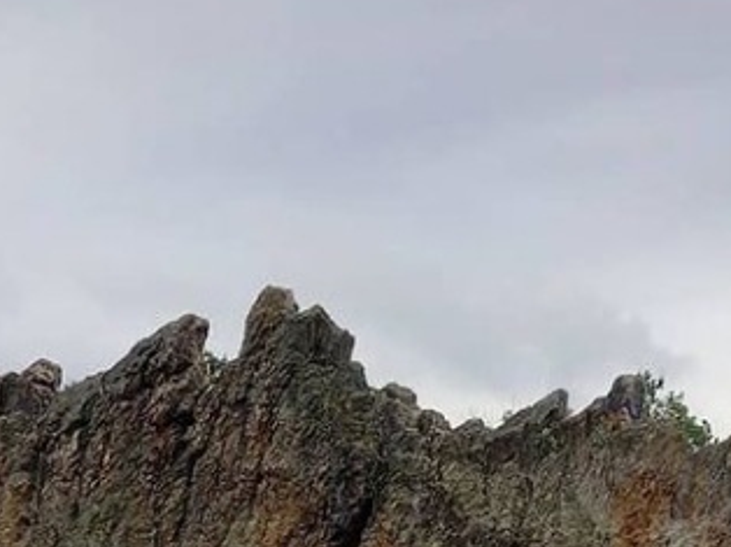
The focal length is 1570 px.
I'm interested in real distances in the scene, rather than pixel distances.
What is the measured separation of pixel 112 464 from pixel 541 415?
19.3 meters

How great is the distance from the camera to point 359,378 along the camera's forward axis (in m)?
64.8

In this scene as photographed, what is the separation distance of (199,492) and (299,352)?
7.05 meters

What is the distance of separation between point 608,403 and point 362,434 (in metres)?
10.0

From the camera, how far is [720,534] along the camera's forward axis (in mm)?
52902

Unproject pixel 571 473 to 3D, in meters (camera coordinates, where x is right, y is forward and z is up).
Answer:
(7.71, 58.29, -7.52)

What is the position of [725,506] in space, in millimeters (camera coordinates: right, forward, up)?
(12535, 53586, -8125)

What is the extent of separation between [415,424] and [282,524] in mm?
6661

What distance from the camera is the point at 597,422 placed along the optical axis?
193 ft

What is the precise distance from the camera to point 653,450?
5652 centimetres

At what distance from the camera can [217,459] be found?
214 feet

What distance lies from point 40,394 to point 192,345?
10.8 m

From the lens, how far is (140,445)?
6802 cm

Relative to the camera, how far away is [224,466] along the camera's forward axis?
65.0 m

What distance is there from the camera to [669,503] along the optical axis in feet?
182

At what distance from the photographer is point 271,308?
67.3 m

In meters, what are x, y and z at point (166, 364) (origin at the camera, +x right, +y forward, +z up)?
(-8.59, 69.65, -4.00)

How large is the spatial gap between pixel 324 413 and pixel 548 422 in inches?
359
